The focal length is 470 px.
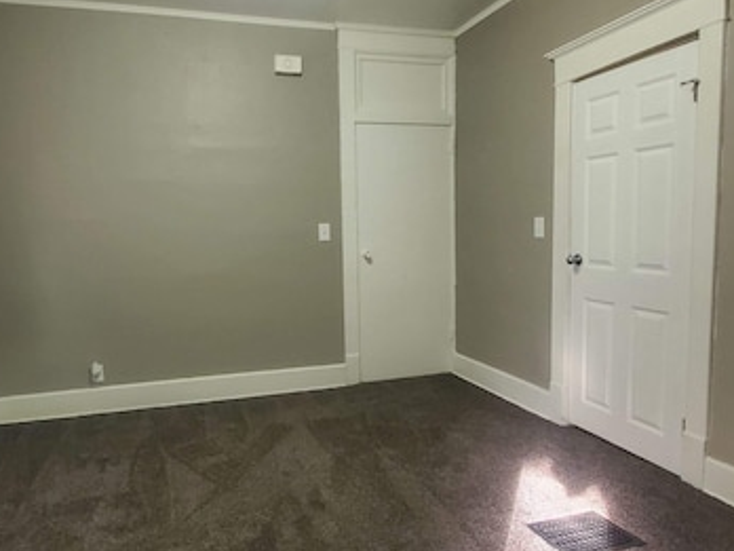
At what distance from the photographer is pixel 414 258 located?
12.4 ft

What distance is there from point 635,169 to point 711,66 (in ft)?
1.71

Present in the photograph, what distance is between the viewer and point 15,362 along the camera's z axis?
2.79 metres

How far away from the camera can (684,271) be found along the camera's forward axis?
2324 mm

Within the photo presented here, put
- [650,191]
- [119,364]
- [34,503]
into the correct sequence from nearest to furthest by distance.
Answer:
[34,503], [650,191], [119,364]

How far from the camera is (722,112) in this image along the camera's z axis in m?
2.12

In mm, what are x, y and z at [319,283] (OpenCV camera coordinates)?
(-386, 55, 3524)

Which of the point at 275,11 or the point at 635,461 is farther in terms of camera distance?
the point at 275,11

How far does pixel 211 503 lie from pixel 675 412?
215cm

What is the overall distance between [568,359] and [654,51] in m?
1.64

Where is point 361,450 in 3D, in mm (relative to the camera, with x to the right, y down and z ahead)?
(-56, 936, 2607)

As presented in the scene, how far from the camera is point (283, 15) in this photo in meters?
3.15

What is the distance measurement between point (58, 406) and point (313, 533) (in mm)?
2070

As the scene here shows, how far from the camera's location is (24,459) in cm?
236

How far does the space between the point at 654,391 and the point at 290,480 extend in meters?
1.81

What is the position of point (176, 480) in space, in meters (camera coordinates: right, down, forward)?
(-0.95, 0.99, 2.24)

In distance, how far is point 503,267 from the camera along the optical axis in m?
3.40

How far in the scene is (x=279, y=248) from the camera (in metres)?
3.38

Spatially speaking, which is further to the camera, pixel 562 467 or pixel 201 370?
pixel 201 370

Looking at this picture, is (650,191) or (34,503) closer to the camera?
(34,503)

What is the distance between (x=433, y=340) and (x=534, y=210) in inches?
52.6

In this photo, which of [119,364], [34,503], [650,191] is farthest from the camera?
[119,364]

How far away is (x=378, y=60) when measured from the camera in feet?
11.5
